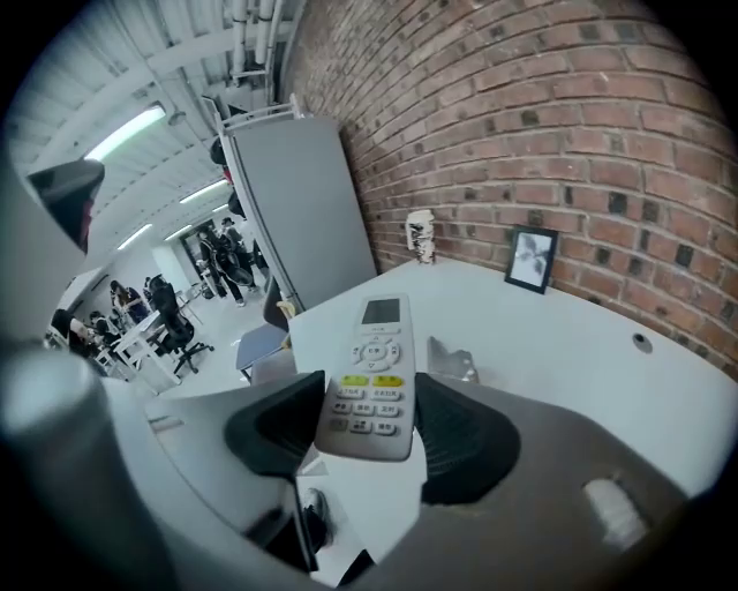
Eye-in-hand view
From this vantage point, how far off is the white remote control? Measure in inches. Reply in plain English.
The estimated depth of the white remote control from the camera is 3.6 inches.
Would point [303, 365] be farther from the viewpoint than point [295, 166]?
Nope.
